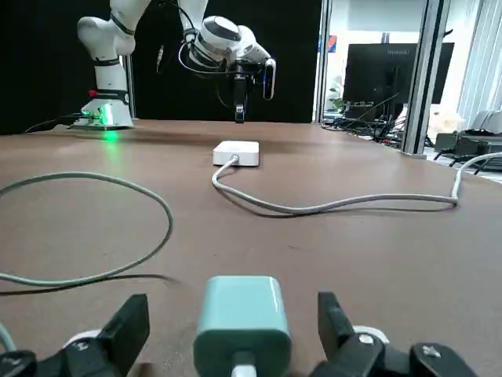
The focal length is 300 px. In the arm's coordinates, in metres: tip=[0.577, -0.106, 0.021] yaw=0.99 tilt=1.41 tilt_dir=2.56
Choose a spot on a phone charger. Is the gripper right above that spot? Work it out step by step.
Phone charger: at (238, 314)
Where the gripper would land: (235, 296)
Offset right in the image: about 0.002 m
Offset up in the image: about -0.018 m
Image right, in the arm's axes = (cos(yaw), sin(yaw)) = (cos(0.99), sin(0.99)) = (0.549, 0.836)
Image up, in the arm's axes = (-sin(yaw), cos(yaw)) = (-0.836, 0.549)
Move = offset right * image right + offset up * image up = 0.002 * (0.549, 0.836) + (-0.018) * (-0.836, 0.549) = (0.016, -0.008) m
New position = tip + move = (0.577, -0.106) + (0.016, -0.008) = (0.593, -0.114) m
Length of the move = sqrt(0.016^2 + (-0.008)^2) = 0.018 m
Lined up (within 0.02 m)? 0.018 < 0.02, so yes
